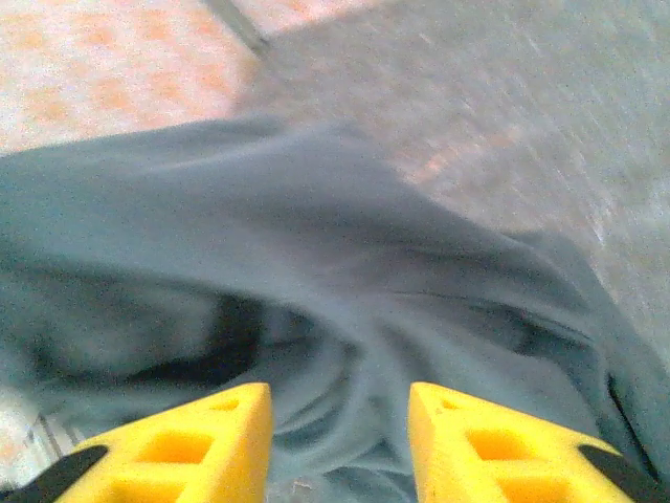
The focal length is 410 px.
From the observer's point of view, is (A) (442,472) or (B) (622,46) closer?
(A) (442,472)

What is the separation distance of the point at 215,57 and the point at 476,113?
22.44 inches

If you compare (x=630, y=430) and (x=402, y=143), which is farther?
(x=402, y=143)

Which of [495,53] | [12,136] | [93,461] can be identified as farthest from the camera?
[12,136]

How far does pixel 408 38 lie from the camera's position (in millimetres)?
510

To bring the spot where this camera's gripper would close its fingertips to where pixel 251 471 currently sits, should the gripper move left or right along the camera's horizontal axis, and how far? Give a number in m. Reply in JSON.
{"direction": "left", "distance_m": 0.017}

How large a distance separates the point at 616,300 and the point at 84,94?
73.3 cm

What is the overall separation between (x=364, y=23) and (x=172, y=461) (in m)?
0.629

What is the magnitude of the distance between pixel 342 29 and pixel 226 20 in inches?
10.74

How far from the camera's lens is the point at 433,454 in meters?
0.073

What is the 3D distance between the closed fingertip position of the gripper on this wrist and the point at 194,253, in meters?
0.066

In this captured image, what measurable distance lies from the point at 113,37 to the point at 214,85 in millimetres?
180

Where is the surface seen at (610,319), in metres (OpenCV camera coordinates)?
(0.166, 0.043, 0.247)

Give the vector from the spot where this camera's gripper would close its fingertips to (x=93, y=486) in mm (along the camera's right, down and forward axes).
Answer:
(-34, -3, -38)

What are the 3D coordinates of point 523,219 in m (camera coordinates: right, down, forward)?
(0.146, -0.023, 0.323)

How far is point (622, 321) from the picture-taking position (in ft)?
0.823

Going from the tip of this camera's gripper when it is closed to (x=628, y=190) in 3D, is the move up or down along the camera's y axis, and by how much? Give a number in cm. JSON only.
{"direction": "up", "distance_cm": 7.6}

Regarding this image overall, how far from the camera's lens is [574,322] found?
21.2 cm

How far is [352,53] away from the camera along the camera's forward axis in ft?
1.874

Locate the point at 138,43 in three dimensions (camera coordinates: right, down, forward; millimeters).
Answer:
(-332, -338, 670)

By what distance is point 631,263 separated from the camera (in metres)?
0.267

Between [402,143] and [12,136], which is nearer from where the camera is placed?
[402,143]

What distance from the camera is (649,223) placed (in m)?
0.271

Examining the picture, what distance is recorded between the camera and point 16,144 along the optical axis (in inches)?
22.74

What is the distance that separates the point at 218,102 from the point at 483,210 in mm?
618

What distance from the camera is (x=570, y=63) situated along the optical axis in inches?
14.13

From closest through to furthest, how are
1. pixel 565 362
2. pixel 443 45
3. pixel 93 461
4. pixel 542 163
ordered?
pixel 93 461, pixel 565 362, pixel 542 163, pixel 443 45
